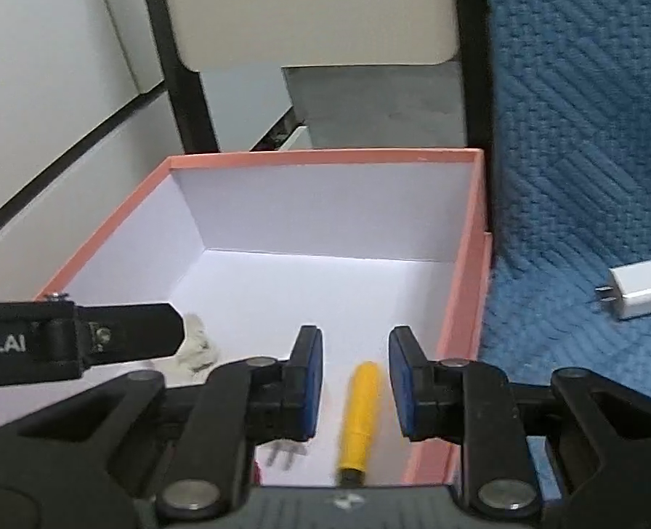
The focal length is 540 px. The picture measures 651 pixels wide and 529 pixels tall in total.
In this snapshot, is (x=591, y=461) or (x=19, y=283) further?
(x=19, y=283)

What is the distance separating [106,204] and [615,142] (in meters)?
0.645

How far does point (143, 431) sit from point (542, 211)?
42.6 cm

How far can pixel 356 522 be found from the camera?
0.180ft

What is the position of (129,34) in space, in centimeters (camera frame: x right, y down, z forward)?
(-28.0, -31.7, 67.6)

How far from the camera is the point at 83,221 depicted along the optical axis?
689 mm

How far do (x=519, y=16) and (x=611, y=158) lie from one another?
138 millimetres

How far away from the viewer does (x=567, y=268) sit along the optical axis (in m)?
0.422

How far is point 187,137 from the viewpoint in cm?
63.6

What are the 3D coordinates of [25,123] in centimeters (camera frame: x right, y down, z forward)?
(-36.5, -16.1, 56.6)

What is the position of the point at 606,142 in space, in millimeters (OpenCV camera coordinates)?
(219, -92, 373)

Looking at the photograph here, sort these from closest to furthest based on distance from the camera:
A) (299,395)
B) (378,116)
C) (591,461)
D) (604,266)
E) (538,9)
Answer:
(591,461) < (299,395) < (538,9) < (604,266) < (378,116)

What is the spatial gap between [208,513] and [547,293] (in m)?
0.396

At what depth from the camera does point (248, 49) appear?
0.496 metres

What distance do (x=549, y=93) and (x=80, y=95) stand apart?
22.28 inches

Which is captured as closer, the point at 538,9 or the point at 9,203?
the point at 538,9

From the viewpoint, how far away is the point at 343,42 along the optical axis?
1.435 feet

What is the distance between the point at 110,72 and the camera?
0.666 meters

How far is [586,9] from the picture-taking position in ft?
1.027

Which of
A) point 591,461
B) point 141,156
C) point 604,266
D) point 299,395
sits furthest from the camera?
point 141,156

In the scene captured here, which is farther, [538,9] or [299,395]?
[538,9]

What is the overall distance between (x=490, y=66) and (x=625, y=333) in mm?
226

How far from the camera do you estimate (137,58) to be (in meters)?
0.703
